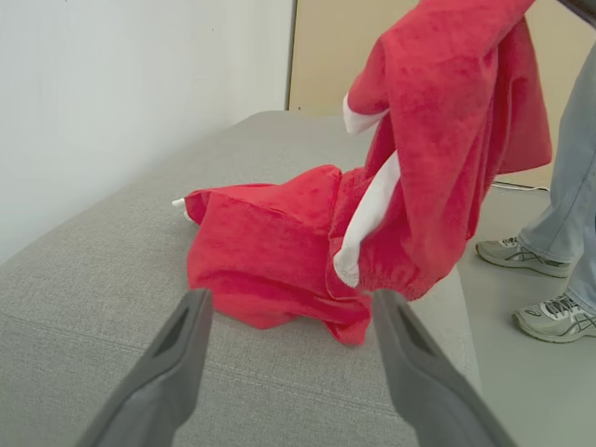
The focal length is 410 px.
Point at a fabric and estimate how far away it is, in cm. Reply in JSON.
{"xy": [310, 241], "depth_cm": 35.3}
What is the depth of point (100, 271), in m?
0.411
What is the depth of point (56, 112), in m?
0.576
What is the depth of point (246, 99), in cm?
124.5
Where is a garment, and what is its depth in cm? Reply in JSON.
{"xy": [556, 237], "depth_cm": 105.6}
